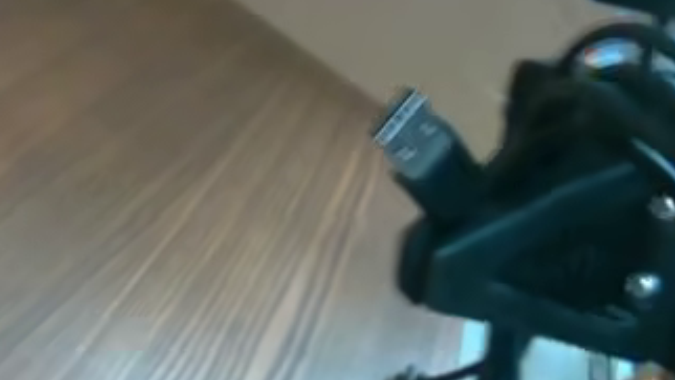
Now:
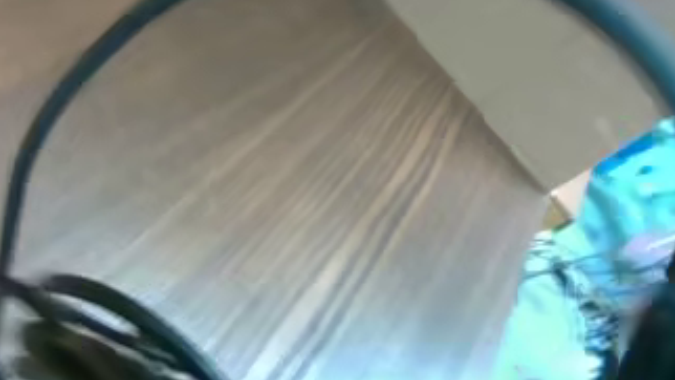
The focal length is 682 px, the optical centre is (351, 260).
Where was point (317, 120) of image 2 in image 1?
[254, 162]
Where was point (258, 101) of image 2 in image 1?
[198, 157]
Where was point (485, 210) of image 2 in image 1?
hidden
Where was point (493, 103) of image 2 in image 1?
hidden
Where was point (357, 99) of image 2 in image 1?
[286, 135]
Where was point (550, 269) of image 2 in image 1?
hidden
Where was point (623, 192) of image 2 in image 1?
hidden
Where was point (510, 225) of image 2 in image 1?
hidden
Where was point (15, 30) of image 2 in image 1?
out of view
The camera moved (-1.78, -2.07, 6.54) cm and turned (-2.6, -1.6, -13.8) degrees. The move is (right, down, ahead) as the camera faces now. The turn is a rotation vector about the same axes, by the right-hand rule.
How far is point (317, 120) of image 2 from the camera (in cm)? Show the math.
Same point in image 1: (254, 162)
Lens distortion: small
With the camera's turn undone = (254, 162) rotated by (2.6, 1.6, 13.8) degrees = (302, 113)
Shift in x = 302 - 317 = -15 px
Pixels from centre = 302 - 351 = -49 px
Depth = (focal length * move right - pixels from centre * move ahead) / shift = (682 * (-1.78) - (-49) * 6.54) / (-15) = (-1213.96 - (-320.46)) / (-15) = -893.5 / (-15) = 59.6 cm
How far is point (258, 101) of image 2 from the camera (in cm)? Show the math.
Same point in image 1: (198, 157)
Lens distortion: small
With the camera's turn undone = (198, 157) rotated by (2.6, 1.6, 13.8) degrees = (249, 95)
Shift in x = 249 - 258 = -9 px, too small to triangulate
Depth ~ 55.4 cm
